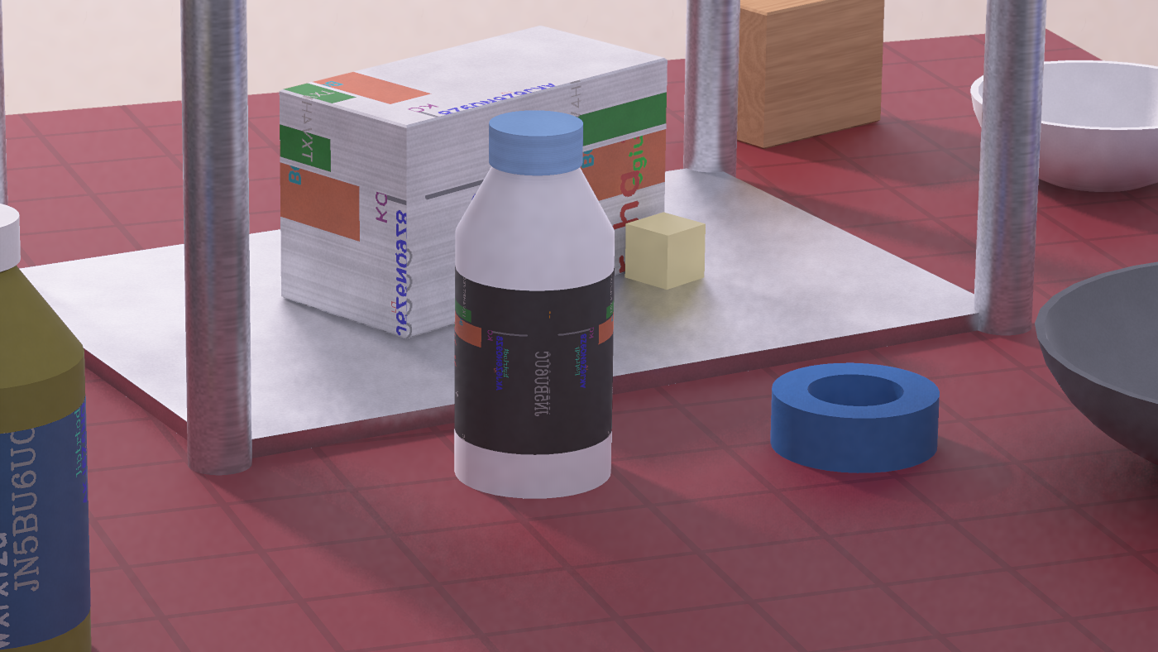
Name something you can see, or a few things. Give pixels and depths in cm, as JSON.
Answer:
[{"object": "bottle", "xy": [533, 317], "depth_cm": 142.6}, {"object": "bowl", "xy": [1096, 107], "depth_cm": 183.3}]

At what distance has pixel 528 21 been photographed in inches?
160.56

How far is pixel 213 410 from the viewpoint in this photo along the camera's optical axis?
4.774ft

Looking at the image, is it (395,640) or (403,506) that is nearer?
(395,640)

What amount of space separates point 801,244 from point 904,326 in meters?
0.100

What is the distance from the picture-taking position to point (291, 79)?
4.091m

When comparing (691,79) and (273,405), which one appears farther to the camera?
(691,79)

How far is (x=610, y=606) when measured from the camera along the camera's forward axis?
1.358 meters

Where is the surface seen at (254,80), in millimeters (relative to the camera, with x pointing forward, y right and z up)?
(4091, -295, 223)

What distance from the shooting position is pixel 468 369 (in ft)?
4.732

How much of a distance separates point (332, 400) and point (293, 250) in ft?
0.357

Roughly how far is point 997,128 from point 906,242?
13.4 cm

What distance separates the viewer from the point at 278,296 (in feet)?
5.309

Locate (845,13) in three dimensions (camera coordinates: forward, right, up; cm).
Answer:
(184.0, 10.9, 12.8)

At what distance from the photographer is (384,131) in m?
1.557

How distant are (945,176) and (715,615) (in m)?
0.478

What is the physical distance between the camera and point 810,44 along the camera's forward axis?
6.008 feet

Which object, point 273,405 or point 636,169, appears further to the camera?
point 636,169
